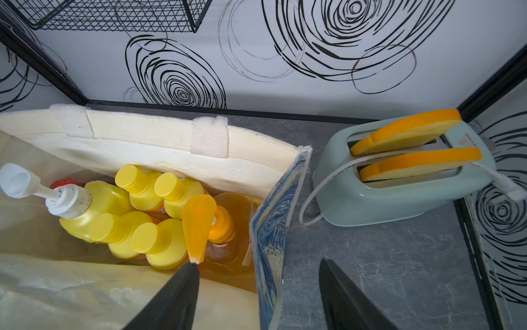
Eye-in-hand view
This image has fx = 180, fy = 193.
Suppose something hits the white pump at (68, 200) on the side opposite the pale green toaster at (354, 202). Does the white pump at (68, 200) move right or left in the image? Right
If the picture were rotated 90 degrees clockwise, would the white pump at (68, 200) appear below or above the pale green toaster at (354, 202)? Above
